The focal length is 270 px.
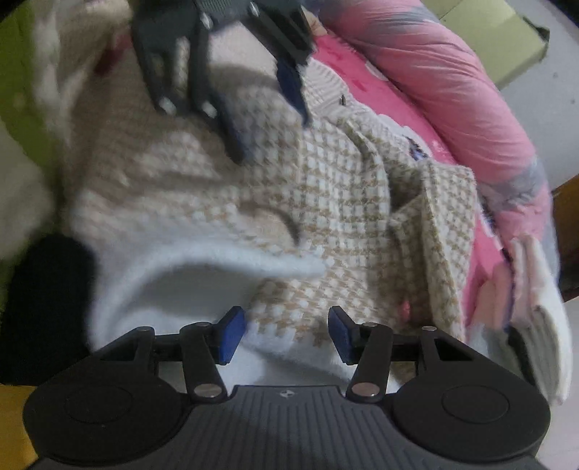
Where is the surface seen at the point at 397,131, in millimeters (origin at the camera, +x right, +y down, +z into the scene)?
(268, -286, 585)

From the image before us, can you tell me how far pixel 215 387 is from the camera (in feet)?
0.203

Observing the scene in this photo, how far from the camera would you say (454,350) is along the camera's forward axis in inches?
2.96

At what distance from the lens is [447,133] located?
2.376 ft

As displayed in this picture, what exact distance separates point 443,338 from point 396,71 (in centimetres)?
93.6

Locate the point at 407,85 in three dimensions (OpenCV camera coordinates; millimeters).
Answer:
(396, -542, 721)

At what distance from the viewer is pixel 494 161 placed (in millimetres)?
647

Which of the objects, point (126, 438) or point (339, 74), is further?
point (339, 74)

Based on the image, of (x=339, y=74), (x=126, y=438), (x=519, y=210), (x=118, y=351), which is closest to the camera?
(x=126, y=438)

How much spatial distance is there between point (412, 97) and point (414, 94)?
17mm

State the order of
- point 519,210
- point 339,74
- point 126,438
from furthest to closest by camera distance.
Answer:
point 519,210 → point 339,74 → point 126,438

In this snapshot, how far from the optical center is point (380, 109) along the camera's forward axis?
0.600 m

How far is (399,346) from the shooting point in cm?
8.7

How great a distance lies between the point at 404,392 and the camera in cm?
5.8

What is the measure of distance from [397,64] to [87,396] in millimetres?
996

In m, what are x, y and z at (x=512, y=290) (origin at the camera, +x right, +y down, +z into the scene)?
(0.388, 0.076, 0.344)

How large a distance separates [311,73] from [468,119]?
0.552 metres

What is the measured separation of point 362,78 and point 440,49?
312 millimetres

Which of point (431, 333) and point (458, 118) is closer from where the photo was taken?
point (431, 333)

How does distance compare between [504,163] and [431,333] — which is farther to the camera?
[504,163]

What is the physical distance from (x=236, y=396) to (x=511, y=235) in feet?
3.507

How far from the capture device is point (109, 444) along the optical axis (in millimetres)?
33

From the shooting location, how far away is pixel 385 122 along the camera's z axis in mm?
571
